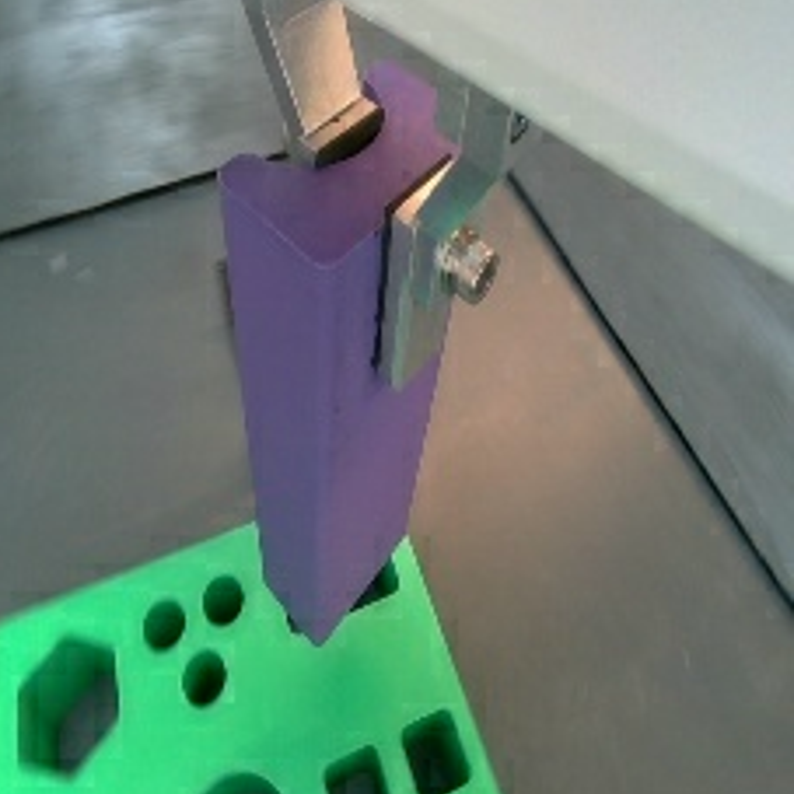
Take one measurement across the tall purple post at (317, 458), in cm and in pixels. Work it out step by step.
Real size ≈ 14.2 cm
Opposite edges: (307, 630), (335, 166)
Size in pixels = √((335 − 307)² + (630 − 166)²) = 465 px
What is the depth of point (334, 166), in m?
0.13
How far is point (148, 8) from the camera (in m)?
0.51
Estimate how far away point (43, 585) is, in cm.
34.6
